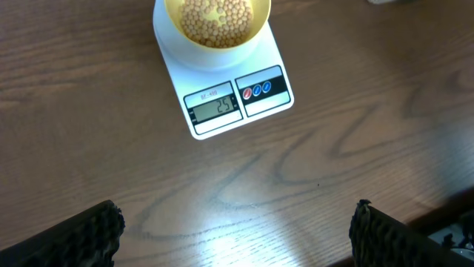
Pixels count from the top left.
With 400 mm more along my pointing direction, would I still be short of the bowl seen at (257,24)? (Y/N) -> N
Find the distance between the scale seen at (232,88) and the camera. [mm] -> 329 mm
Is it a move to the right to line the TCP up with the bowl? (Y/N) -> Y
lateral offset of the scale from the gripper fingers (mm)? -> Left 8 mm
